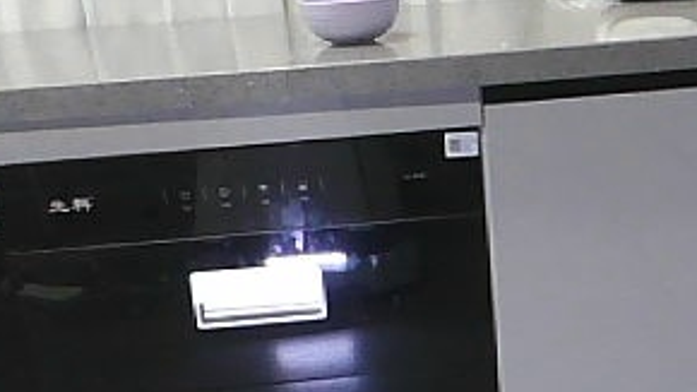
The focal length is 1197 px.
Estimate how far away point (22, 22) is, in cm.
196.9
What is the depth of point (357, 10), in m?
1.50
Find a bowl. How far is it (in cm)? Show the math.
Location: (354, 12)
Endpoints: (304, 17), (395, 17)
Span in the image = 395 - 304 = 91 px
Real span ≈ 11.5 cm
Distance = focal length · real span / span in the image = 1197 · 11.5 / 91 = 151.3 cm
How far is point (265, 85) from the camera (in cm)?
139.8
